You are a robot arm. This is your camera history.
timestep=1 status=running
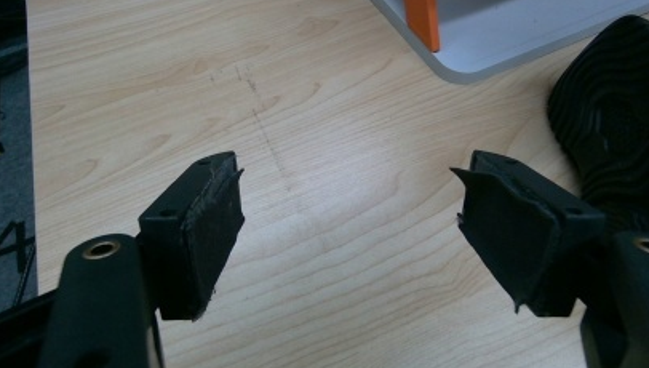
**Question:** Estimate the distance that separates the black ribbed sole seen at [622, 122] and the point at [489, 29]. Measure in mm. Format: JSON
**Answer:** {"estimate_mm": 139}

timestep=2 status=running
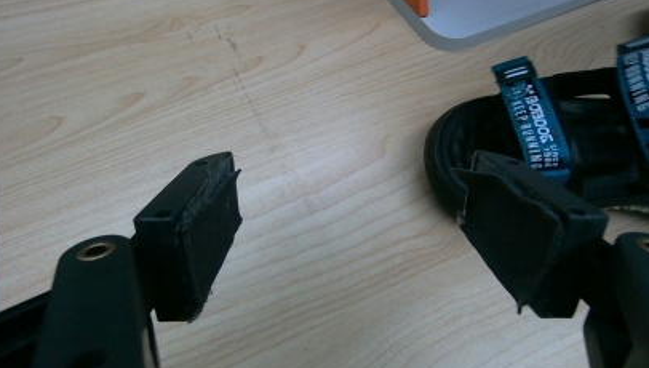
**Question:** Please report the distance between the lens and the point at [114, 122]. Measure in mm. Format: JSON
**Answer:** {"estimate_mm": 220}

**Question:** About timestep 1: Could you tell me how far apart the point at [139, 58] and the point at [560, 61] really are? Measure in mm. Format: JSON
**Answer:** {"estimate_mm": 345}

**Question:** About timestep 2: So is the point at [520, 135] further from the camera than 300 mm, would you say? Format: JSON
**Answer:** {"estimate": false}

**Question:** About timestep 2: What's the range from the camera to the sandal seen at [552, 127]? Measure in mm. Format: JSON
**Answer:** {"estimate_mm": 160}

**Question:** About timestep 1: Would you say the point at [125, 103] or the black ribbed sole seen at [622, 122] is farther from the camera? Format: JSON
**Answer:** {"estimate": "point at [125, 103]"}

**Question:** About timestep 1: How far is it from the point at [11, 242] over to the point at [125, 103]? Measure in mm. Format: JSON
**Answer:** {"estimate_mm": 993}

